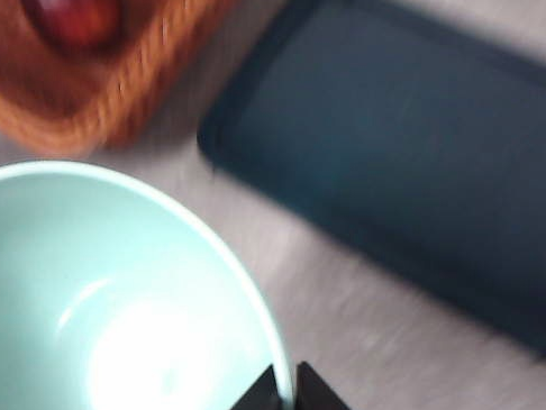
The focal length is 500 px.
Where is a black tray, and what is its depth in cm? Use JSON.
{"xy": [435, 172], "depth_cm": 29.8}
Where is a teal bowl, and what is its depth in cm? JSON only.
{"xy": [88, 363], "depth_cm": 16.8}
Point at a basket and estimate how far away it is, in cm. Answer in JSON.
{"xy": [110, 103], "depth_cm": 27.8}
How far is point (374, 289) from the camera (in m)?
0.29
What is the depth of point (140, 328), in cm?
16.5
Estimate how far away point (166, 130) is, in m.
0.34
